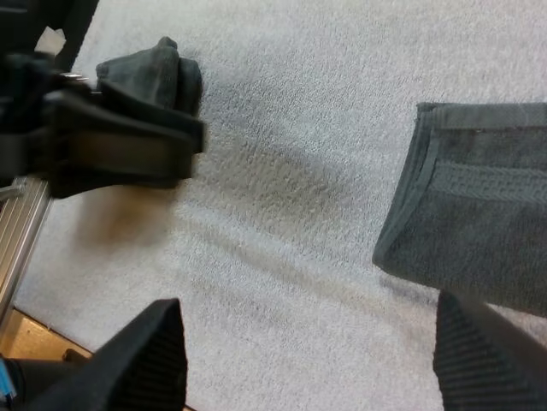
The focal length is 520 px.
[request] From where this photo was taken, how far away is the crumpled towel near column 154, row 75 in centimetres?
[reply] approximately 55.5 centimetres
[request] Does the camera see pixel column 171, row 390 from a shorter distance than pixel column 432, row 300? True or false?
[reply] true
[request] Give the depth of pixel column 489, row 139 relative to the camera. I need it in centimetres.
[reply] approximately 40.3 centimetres
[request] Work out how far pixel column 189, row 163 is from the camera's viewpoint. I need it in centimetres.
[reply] approximately 29.4 centimetres
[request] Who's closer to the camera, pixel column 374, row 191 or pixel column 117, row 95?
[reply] pixel column 117, row 95
